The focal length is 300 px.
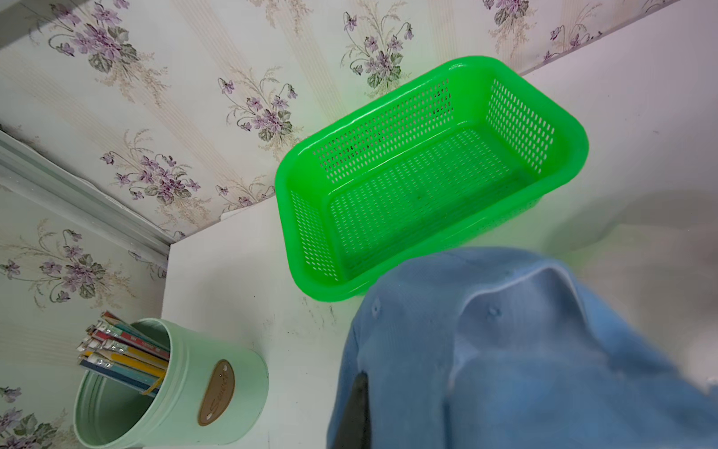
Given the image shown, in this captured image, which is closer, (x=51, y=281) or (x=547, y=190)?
(x=547, y=190)

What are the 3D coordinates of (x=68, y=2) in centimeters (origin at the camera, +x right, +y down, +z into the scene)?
(-33.8, -24.3, 36.8)

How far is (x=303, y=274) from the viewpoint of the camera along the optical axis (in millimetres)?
362

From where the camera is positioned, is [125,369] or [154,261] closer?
[125,369]

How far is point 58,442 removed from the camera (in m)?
0.403

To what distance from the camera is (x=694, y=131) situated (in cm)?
36.8

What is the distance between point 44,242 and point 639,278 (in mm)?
727

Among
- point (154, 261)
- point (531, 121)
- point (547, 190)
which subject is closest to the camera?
point (547, 190)

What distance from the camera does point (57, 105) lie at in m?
0.444

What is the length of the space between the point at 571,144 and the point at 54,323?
27.68 inches

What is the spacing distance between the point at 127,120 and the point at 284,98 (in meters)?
0.234

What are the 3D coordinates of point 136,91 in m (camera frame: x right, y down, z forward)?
(-0.320, -0.181, 0.453)

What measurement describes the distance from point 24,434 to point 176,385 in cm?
25.3

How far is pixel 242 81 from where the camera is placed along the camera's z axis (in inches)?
18.62

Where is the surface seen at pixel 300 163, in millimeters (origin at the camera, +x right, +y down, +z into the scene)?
(-90, -91, 482)

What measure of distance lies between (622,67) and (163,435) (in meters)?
0.761

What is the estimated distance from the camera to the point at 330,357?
1.311 feet

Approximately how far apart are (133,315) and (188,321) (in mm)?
122

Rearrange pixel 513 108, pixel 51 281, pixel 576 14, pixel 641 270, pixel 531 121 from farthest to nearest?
pixel 576 14
pixel 51 281
pixel 513 108
pixel 531 121
pixel 641 270

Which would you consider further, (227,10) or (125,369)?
(227,10)

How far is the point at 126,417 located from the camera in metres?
0.332

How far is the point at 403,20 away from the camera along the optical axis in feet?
1.494

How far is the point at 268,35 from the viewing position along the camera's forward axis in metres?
0.435
